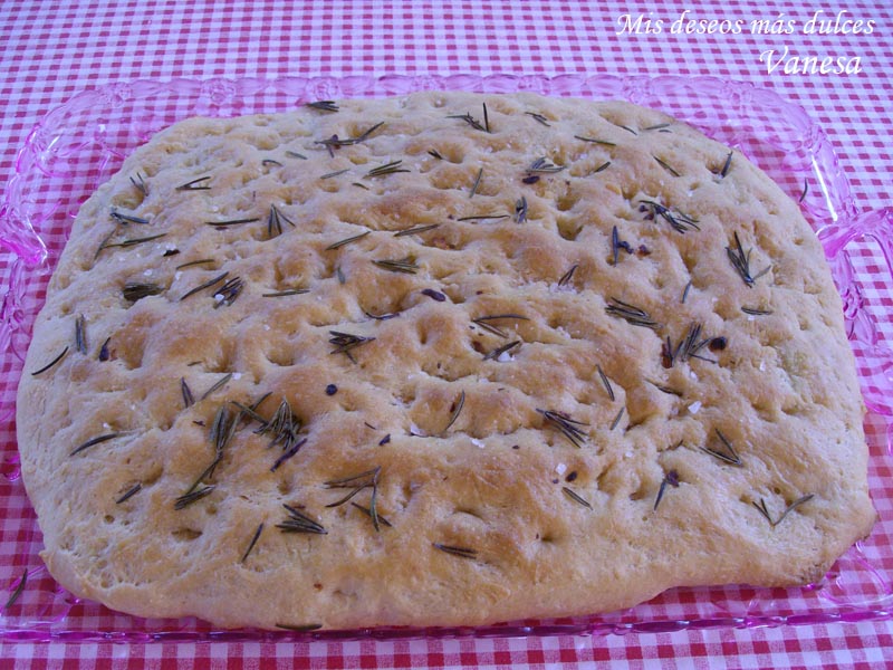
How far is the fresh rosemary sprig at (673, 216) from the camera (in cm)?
49.7
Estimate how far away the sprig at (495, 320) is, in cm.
45.1
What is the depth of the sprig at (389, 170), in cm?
46.4
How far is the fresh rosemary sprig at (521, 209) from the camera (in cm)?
50.1
